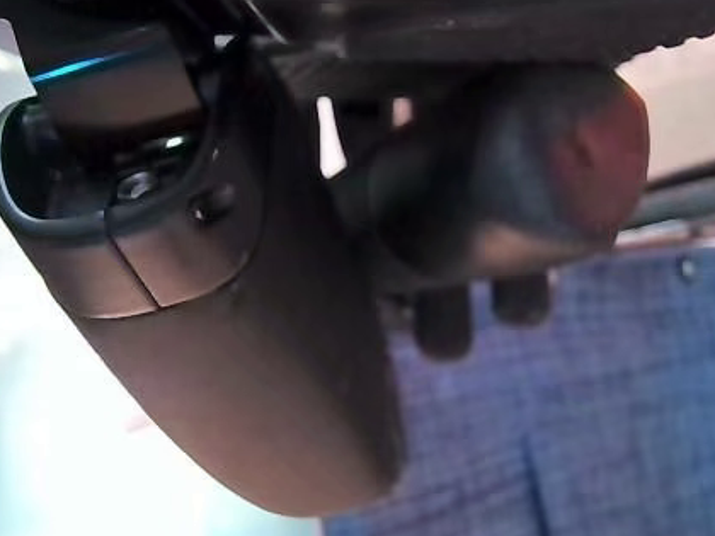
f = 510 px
Measured in 3D, the distance from the surface at (285,324) to the surface at (421,89) is two inches.
Looking through the camera, the surface at (285,324) is about three inches away.
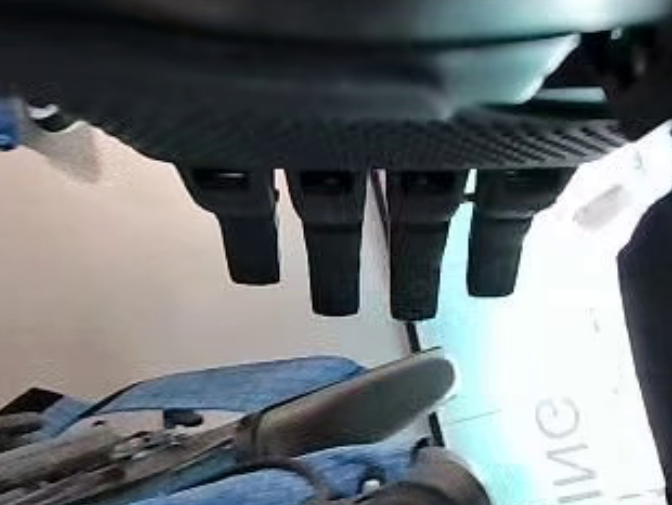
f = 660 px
Measured in 3D, the distance from the surface at (183,139) to the surface at (16,458) is thirteen inches.
Looking through the camera, the surface at (668,289) is about three inches away.
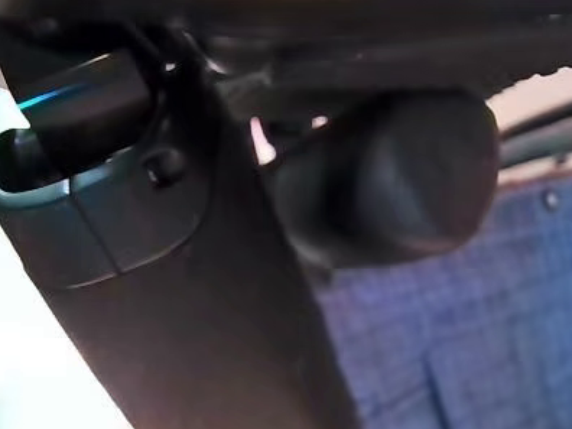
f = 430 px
Measured in 3D, the distance from the surface at (250,269) to the surface at (254,80) is one inch.
Looking through the camera, the surface at (354,159) is about three inches away.
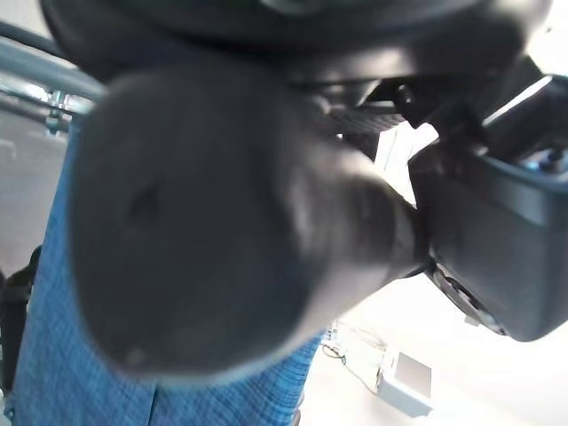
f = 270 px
Measured in 3D, the distance from the surface at (500,330) to the surface at (358,155) is three inches.
Looking through the camera, the surface at (234,90) is about two inches away.
